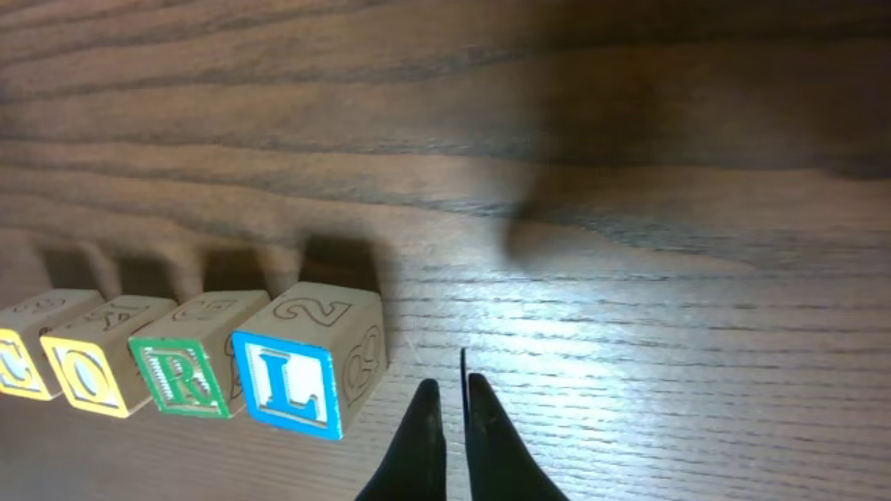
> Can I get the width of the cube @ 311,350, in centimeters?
The cube @ 311,350: about 4.3 cm.
